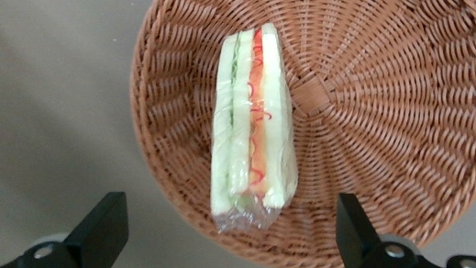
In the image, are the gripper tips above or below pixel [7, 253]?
above

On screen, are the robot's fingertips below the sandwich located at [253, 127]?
yes

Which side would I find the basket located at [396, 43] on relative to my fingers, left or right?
right

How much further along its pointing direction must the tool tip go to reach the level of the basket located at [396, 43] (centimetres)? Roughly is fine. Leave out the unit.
15

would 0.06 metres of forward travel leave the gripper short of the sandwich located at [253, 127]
yes

